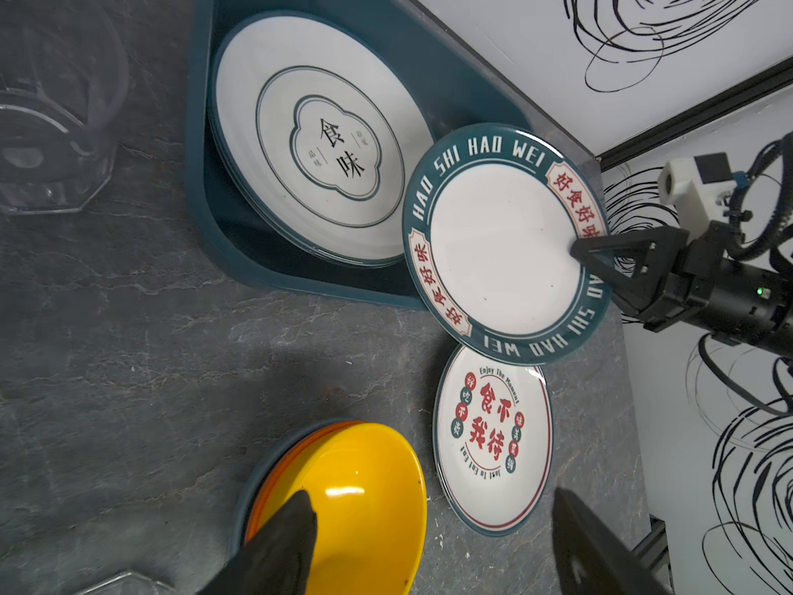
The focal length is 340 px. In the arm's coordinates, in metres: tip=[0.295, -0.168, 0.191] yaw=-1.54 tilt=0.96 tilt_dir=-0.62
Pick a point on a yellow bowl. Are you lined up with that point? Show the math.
Yellow bowl: at (352, 464)
Spot straight below the gripper: (266, 451)
Gap right in the picture ≈ 0.052 m
Gap up in the picture ≈ -0.011 m
Picture right, in the arm's axes = (cos(yaw), sin(yaw)) = (cos(-1.54), sin(-1.54)) = (0.031, -1.000)
Picture up, in the arm's axes = (-sin(yaw), cos(yaw)) = (1.000, 0.031)
Move = gap right × picture right + gap up × picture up = 0.052 × (0.031, -1.000) + (-0.011) × (1.000, 0.031) = (-0.009, -0.052) m
Goal = tip + move = (0.295, -0.168) + (-0.009, -0.052) = (0.286, -0.220) m
Distance to move = √((-0.009)² + (-0.052)²) = 0.053 m
Lined up (within 0.02 m)? 0.053 ≥ 0.02, so no
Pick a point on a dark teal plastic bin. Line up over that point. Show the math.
Dark teal plastic bin: at (456, 98)
Spot straight below the gripper: (266, 451)
Gap right in the picture ≈ 0.163 m
Gap up in the picture ≈ 0.334 m
Picture right, in the arm's axes = (cos(yaw), sin(yaw)) = (cos(-1.54), sin(-1.54)) = (0.031, -1.000)
Picture up, in the arm's axes = (-sin(yaw), cos(yaw)) = (1.000, 0.031)
Move = gap right × picture right + gap up × picture up = 0.163 × (0.031, -1.000) + 0.334 × (1.000, 0.031) = (0.339, -0.153) m
Goal = tip + move = (0.295, -0.168) + (0.339, -0.153) = (0.634, -0.321) m
Distance to move = √(0.339² + (-0.153)²) = 0.372 m
Lined up already (within 0.02 m)? 0.372 ≥ 0.02, so no
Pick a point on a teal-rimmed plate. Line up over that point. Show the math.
Teal-rimmed plate: at (501, 204)
Spot straight below the gripper: (266, 451)
Gap right in the picture ≈ 0.164 m
Gap up in the picture ≈ 0.188 m
Picture right, in the arm's axes = (cos(yaw), sin(yaw)) = (cos(-1.54), sin(-1.54)) = (0.031, -1.000)
Picture up, in the arm's axes = (-sin(yaw), cos(yaw)) = (1.000, 0.031)
Move = gap right × picture right + gap up × picture up = 0.164 × (0.031, -1.000) + 0.188 × (1.000, 0.031) = (0.193, -0.158) m
Goal = tip + move = (0.295, -0.168) + (0.193, -0.158) = (0.488, -0.326) m
Distance to move = √(0.193² + (-0.158)²) = 0.249 m
Lined up already (within 0.02 m)? 0.249 ≥ 0.02, so no
